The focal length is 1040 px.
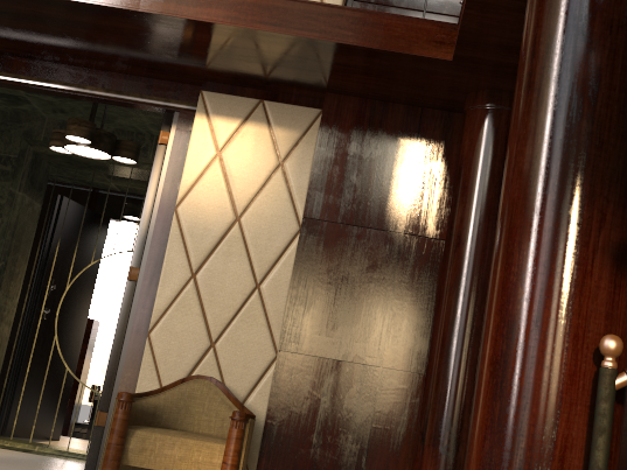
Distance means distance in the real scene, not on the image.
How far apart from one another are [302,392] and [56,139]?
2.29 meters

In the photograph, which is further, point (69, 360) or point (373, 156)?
point (69, 360)

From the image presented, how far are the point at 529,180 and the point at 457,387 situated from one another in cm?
218

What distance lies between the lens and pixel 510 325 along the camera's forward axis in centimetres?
207

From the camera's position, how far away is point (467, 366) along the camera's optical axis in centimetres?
418

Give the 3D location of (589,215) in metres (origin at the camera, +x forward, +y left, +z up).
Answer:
(2.06, -0.56, 0.04)

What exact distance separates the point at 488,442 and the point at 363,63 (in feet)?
8.52

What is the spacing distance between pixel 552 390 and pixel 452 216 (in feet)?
8.00

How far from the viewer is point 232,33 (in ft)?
14.1

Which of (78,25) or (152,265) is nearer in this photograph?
(78,25)

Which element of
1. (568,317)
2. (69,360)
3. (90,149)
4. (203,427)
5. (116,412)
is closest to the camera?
(568,317)

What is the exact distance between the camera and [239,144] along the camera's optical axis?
4.90 metres

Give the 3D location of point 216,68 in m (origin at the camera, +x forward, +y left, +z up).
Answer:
(4.79, 0.45, 0.77)

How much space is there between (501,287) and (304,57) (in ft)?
8.25

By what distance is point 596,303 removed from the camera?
6.66 feet

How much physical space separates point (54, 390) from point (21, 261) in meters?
0.85

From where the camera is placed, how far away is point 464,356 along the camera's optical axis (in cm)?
419

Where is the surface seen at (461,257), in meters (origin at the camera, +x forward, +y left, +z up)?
(4.29, -0.62, -0.09)

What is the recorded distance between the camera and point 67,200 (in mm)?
6882

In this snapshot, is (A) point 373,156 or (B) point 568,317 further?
(A) point 373,156

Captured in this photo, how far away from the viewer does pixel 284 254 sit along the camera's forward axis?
4790mm

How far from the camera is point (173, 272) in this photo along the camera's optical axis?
15.8 ft

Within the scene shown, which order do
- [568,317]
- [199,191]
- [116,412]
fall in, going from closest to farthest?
1. [568,317]
2. [116,412]
3. [199,191]
